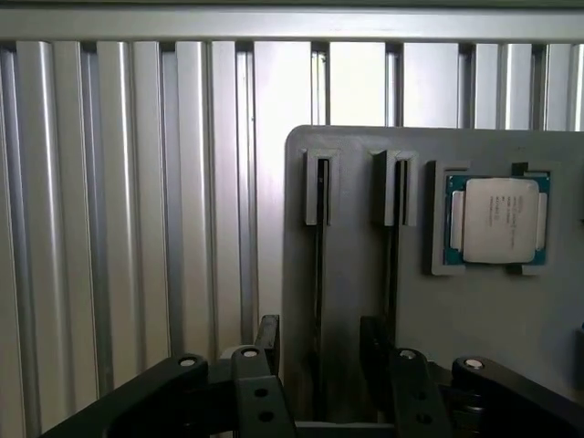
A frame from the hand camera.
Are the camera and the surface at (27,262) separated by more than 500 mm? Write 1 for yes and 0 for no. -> 0
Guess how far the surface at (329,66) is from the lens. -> Close to 190 mm.
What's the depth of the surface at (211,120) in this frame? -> The depth is 189 mm.
